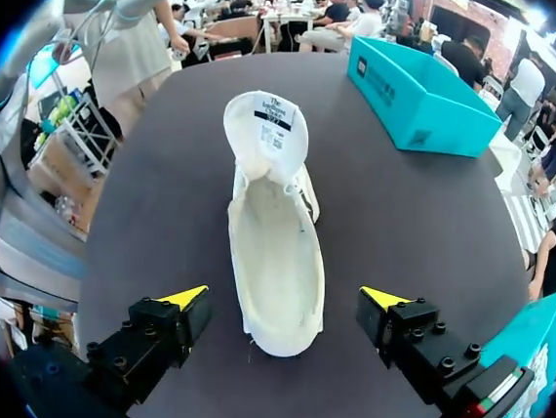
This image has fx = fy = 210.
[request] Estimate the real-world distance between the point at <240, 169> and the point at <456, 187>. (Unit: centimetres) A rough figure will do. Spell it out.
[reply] forty-one centimetres
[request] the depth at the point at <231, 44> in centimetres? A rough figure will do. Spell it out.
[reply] one hundred seventy-four centimetres
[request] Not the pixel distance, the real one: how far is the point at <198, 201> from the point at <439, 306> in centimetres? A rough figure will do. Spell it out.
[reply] forty centimetres
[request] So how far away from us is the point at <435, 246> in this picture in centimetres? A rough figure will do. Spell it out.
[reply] twenty-five centimetres
